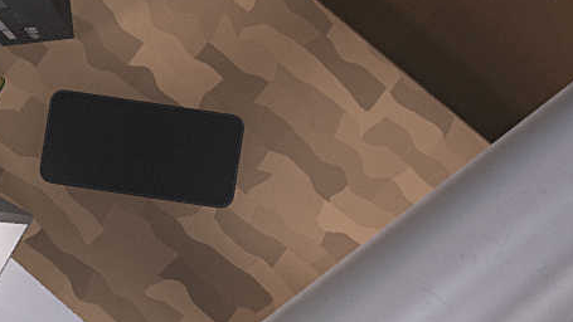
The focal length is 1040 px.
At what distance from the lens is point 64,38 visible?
0.80 meters

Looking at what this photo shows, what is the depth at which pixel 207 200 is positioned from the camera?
2.623 feet

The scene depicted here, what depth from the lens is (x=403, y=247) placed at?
13.38 inches

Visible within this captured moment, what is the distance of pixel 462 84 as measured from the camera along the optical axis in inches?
38.71

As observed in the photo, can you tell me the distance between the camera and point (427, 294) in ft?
1.07

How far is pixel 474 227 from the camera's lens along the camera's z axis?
337mm
